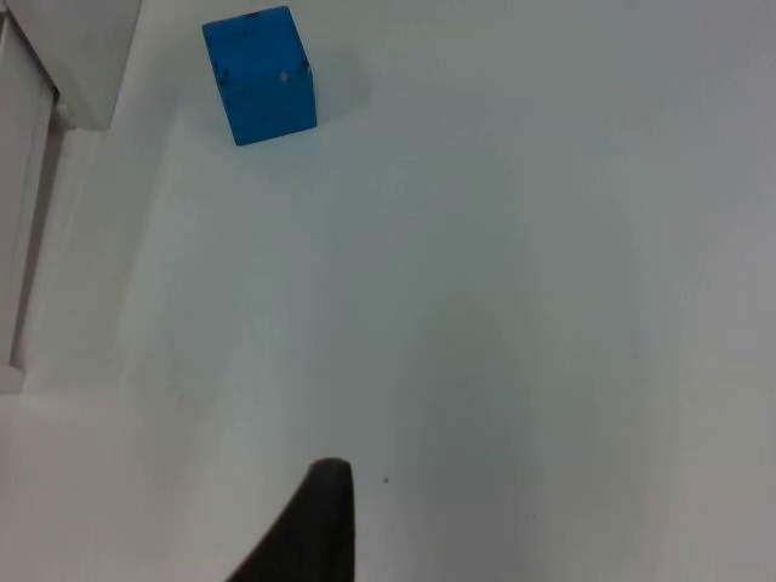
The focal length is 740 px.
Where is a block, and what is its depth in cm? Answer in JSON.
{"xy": [260, 75], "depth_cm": 38.6}
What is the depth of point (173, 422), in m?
0.36
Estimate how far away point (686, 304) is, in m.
0.39
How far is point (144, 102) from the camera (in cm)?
43.6
